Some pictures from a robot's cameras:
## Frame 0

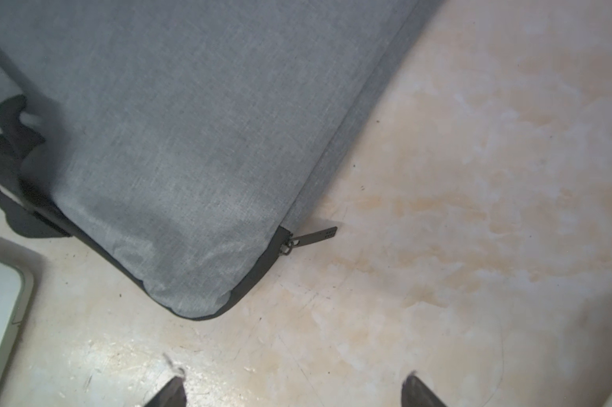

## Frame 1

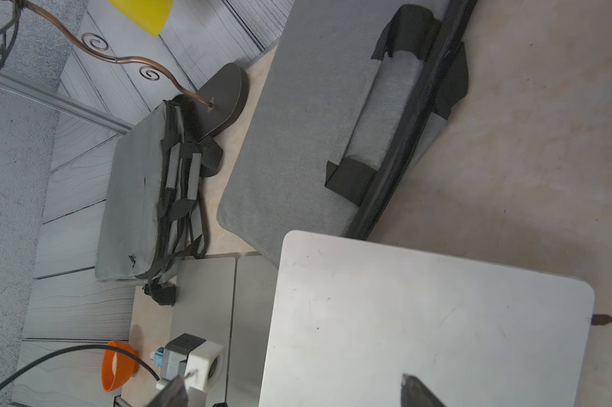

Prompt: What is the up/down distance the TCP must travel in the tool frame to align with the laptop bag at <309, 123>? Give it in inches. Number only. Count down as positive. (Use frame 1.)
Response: -2

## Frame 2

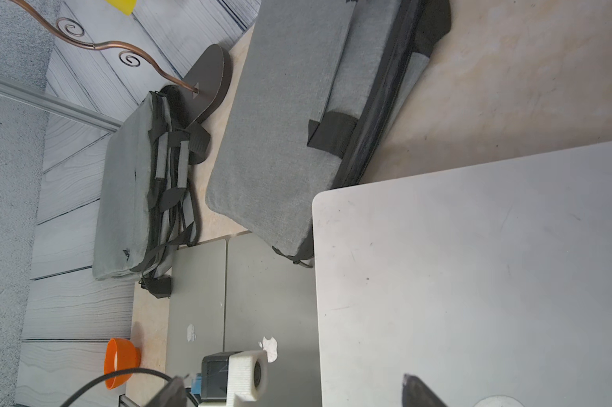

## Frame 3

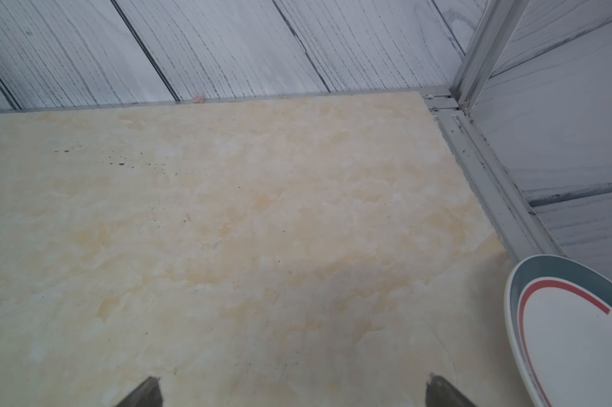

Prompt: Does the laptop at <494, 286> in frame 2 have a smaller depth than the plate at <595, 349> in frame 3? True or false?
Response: True.

